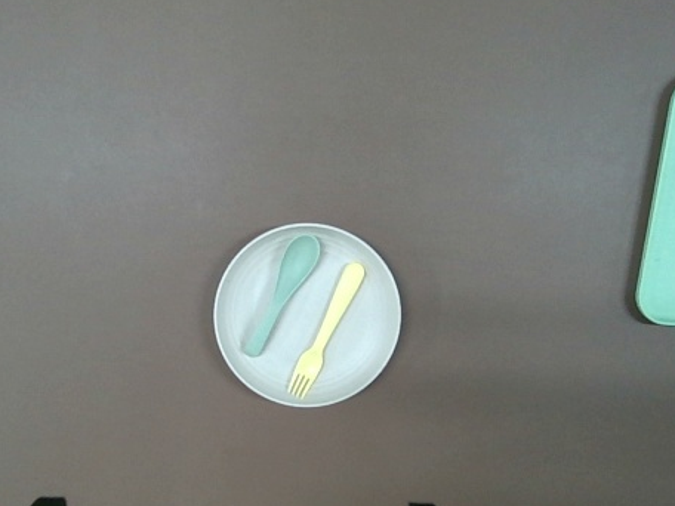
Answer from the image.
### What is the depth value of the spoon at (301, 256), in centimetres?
61.3 cm

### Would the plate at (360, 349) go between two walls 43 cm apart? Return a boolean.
true

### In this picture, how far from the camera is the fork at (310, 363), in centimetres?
63.6 cm

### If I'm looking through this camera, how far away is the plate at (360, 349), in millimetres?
633 mm

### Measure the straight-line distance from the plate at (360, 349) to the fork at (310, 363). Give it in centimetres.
5.7 cm

